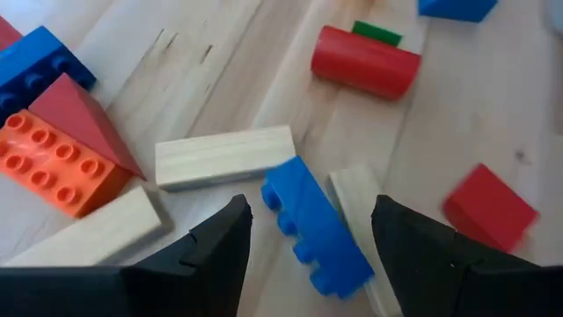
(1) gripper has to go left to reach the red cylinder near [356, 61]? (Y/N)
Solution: N
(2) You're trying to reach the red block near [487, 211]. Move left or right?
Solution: right
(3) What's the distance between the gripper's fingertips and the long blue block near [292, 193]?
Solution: approximately 24 millimeters
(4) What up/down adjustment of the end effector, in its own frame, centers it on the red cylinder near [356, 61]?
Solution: up: 53 millimeters
